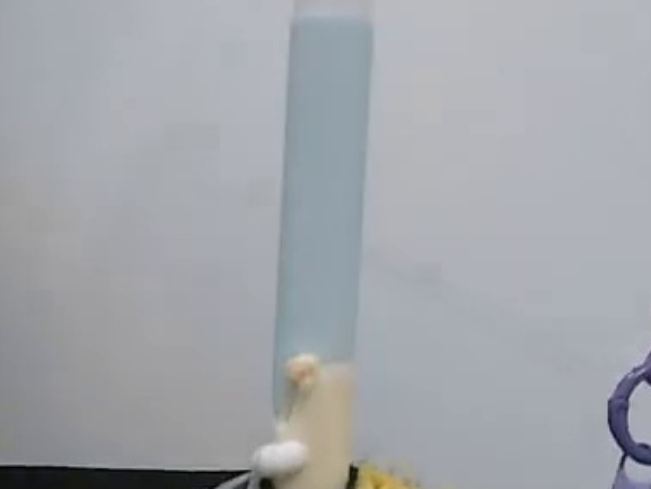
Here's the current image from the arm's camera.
1. Find the real distance, not the image one, between the spot at pixel [457, 7] and the spot at pixel [272, 45]. Measure in centimetres.
26.5 cm
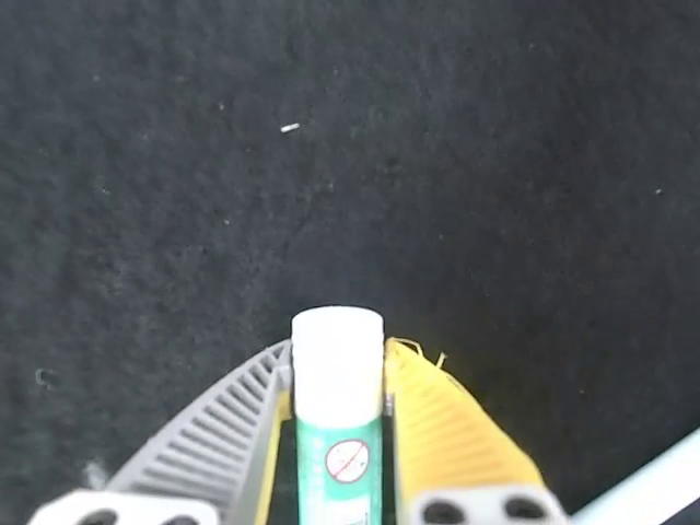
2. Find the real distance, not the image one, between the spot at pixel [63, 168] and the spot at pixel [188, 203]. Measure in centimetres.
3.2 cm
